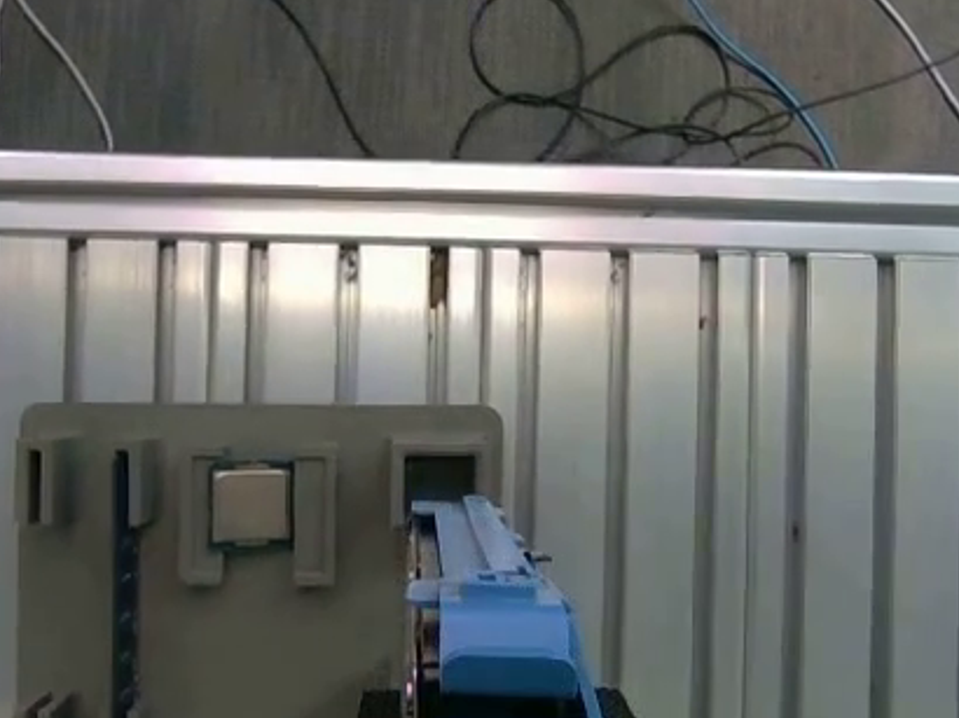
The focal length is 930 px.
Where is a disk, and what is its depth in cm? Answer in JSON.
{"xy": [473, 574], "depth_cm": 15.1}
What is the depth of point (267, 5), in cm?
126.6
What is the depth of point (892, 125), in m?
1.275
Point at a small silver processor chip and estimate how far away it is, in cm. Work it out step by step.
Position in the image: (249, 504)
Edges: (251, 464), (251, 546)
Size in the image = 546 - 464 = 82 px
True size: about 3.4 cm
Depth = focal length * true size / size in the image = 930 * 3.4 / 82 = 38.6 cm
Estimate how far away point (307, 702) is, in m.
0.396
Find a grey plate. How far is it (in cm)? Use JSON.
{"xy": [267, 691], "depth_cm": 39.6}
